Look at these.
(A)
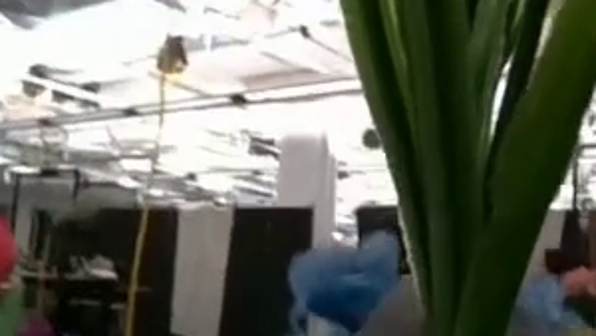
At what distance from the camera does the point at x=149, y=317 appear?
5.27 m, roughly.
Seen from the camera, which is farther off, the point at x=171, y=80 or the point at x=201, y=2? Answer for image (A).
The point at x=171, y=80 is further away.
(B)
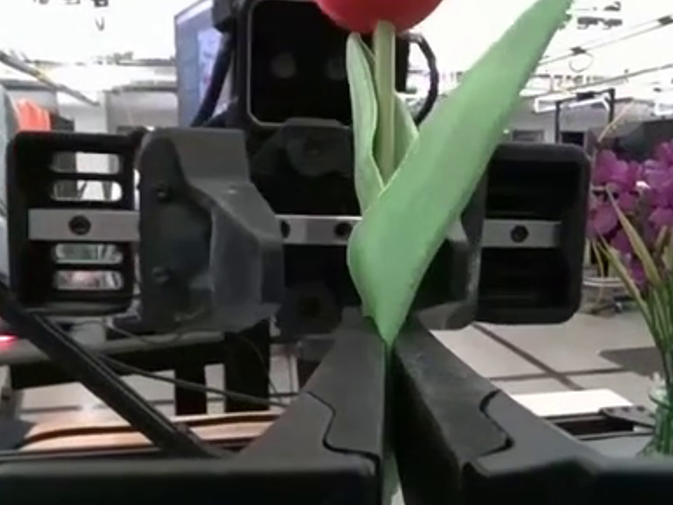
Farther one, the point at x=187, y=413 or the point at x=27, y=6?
The point at x=27, y=6 is deeper.
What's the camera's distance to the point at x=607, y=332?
3.80 m or so.
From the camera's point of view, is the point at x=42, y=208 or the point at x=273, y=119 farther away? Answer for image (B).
Farther: the point at x=273, y=119
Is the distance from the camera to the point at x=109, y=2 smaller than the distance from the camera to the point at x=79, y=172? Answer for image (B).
nope
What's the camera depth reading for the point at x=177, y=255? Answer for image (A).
Roughly 5.34 m from the viewpoint.
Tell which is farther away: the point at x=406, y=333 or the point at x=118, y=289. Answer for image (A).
The point at x=118, y=289 is deeper.
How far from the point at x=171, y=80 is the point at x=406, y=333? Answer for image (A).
Looks like 5.26 m.
